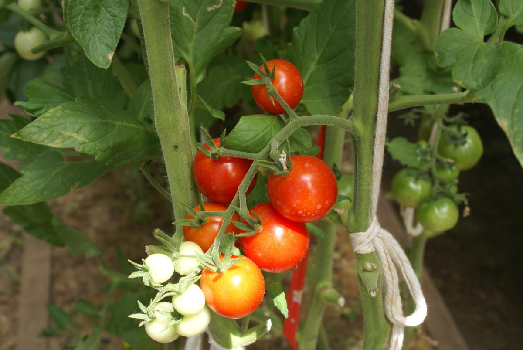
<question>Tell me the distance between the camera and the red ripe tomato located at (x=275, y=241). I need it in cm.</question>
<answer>about 29.8 cm</answer>
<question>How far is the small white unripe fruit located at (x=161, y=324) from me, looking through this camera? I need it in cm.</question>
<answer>about 29.0 cm</answer>
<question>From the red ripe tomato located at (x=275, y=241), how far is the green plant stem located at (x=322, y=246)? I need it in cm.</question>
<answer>about 16.8 cm</answer>
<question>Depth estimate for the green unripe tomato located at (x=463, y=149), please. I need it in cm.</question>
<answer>about 46.7 cm</answer>
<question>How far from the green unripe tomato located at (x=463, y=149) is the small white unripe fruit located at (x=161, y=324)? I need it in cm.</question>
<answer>about 25.6 cm</answer>
